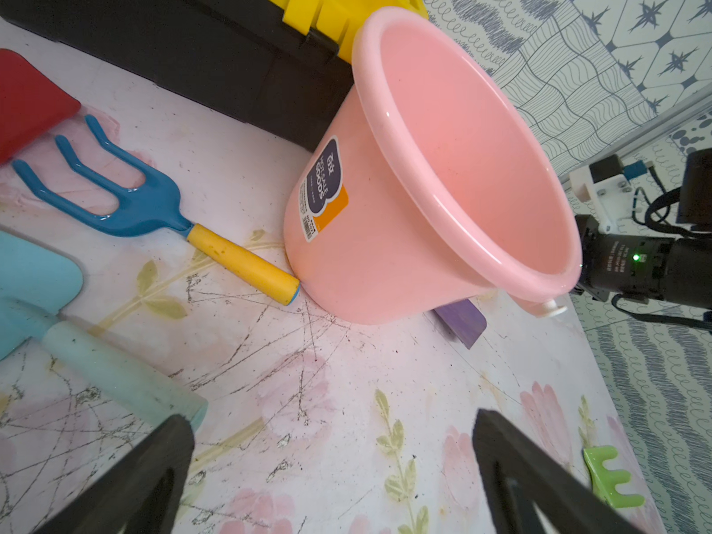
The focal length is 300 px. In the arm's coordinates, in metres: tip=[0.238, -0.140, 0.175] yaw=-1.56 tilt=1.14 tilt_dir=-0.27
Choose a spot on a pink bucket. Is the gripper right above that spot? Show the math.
Pink bucket: at (429, 214)
Spot straight below the gripper: (216, 455)
Gap right in the image ≈ 0.039 m
Gap up in the image ≈ 0.085 m
Image right, in the arm's axes = (cos(yaw), sin(yaw)) = (cos(-1.56), sin(-1.56)) = (0.011, -1.000)
Image up, in the arm's axes = (-sin(yaw), cos(yaw)) = (1.000, 0.011)
Move = gap right * image right + gap up * image up = 0.039 * (0.011, -1.000) + 0.085 * (1.000, 0.011) = (0.085, -0.038) m
Goal = tip + move = (0.238, -0.140) + (0.085, -0.038) = (0.323, -0.178) m
Length of the move = sqrt(0.085^2 + (-0.038)^2) = 0.093 m
Lined up (within 0.02 m)? 0.093 >= 0.02, so no
